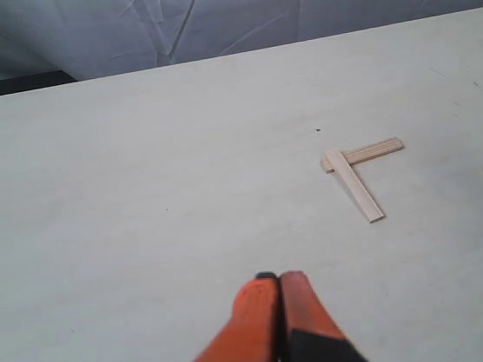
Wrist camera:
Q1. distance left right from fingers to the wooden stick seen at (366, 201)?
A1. 10.2 cm right

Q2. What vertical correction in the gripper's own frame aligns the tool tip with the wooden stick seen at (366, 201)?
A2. 11.6 cm down

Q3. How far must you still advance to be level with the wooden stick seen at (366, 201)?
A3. 35.9 cm

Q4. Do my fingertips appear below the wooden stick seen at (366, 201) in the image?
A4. yes

